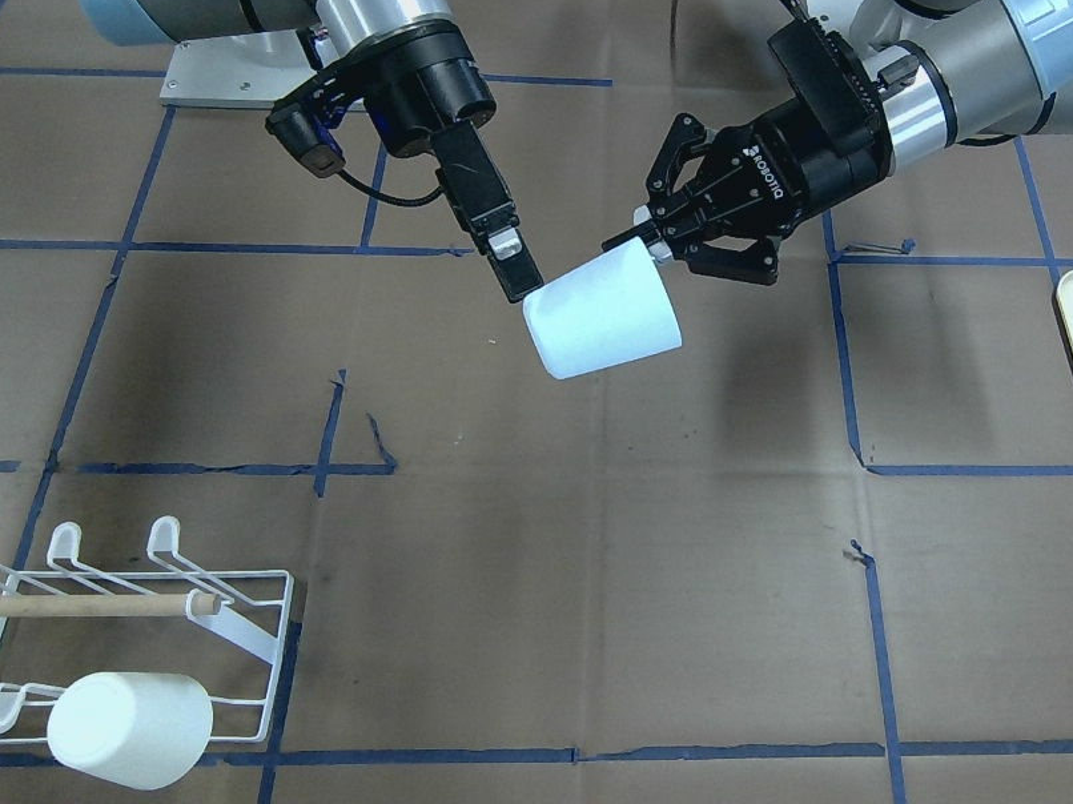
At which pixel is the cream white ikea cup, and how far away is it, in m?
(136, 728), 0.589 m
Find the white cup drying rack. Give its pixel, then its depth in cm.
(59, 620), 76.5 cm
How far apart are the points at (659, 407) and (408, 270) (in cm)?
29.8
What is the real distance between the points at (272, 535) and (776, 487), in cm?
44.9
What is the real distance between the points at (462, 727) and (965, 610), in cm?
43.3
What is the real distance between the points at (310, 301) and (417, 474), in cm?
22.3
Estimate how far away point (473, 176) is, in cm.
52.2
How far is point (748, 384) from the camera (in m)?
0.901
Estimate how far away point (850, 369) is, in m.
0.913
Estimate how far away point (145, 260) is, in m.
0.943
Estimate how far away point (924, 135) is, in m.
0.583
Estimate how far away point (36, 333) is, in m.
0.897
